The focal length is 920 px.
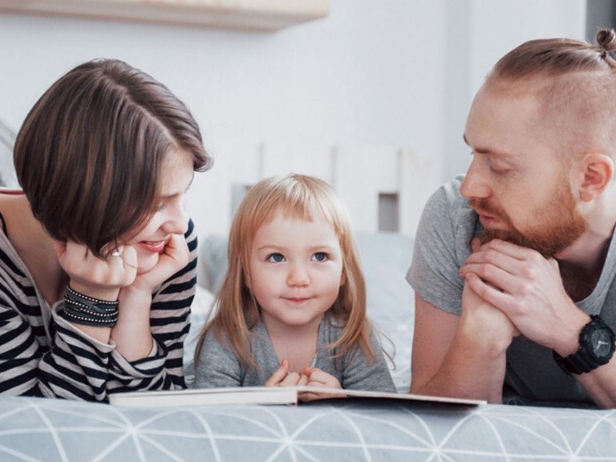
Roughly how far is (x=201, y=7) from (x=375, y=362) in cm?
141

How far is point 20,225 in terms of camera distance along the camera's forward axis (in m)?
1.20

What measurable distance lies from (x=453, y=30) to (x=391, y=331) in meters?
1.35

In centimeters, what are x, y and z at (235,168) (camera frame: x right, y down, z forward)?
(-21, -18, 269)

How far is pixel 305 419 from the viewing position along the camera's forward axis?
2.94 ft

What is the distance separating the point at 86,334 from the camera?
1135mm

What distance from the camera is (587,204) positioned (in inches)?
49.5

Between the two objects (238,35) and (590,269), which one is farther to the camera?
(238,35)

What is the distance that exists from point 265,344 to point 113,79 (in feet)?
1.64

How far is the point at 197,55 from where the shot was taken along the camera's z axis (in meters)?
2.70

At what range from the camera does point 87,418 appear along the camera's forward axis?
846 mm

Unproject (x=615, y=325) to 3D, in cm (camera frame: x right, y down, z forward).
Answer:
(44, 13, 131)

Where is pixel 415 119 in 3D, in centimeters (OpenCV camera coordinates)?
(35, -36, 299)

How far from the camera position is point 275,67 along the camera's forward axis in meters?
2.80

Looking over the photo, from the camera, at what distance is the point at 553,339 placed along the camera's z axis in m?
1.20

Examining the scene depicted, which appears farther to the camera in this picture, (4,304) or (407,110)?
(407,110)

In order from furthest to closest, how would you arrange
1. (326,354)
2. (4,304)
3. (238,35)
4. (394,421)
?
(238,35) → (326,354) → (4,304) → (394,421)

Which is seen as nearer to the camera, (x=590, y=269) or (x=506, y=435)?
(x=506, y=435)

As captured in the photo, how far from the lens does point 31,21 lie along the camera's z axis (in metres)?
2.53

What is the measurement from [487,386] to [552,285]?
164 millimetres

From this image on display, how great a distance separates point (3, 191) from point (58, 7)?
52.4 inches

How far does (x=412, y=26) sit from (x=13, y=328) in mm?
2084

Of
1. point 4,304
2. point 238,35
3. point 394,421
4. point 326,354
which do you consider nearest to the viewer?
point 394,421
